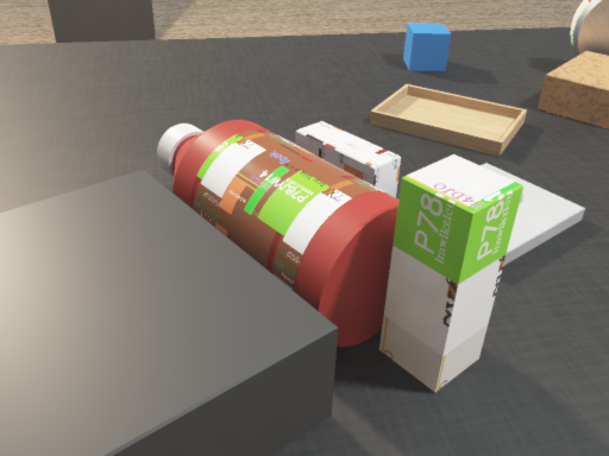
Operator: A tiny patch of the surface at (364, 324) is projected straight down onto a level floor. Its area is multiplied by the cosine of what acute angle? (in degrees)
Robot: 90 degrees
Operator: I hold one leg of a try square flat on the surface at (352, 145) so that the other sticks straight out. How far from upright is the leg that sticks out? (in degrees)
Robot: 0 degrees
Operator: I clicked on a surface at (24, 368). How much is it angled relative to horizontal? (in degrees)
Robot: 0 degrees
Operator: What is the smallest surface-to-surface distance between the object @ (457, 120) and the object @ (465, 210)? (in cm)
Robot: 19 cm
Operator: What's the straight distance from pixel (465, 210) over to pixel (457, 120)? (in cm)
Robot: 29 cm
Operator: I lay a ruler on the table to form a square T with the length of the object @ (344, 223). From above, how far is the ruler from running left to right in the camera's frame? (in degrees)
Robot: 42 degrees
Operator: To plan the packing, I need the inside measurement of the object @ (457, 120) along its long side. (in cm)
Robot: 9 cm
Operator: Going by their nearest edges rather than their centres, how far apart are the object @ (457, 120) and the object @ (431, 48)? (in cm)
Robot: 7 cm
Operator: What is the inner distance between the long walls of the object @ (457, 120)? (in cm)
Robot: 6 cm
